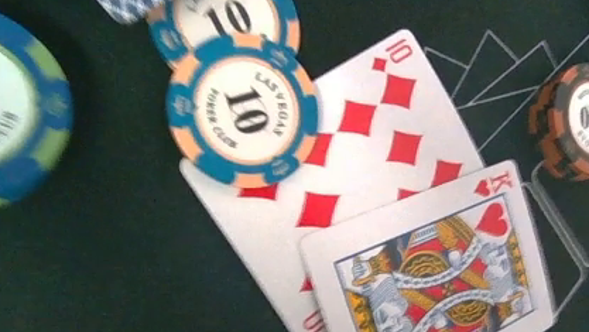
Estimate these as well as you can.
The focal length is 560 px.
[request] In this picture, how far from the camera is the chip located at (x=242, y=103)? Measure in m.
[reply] 0.142 m
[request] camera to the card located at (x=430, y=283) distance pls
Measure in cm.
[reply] 17.2 cm
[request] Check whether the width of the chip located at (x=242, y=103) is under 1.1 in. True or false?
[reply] false
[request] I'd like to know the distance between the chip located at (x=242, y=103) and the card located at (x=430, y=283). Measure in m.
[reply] 0.078 m
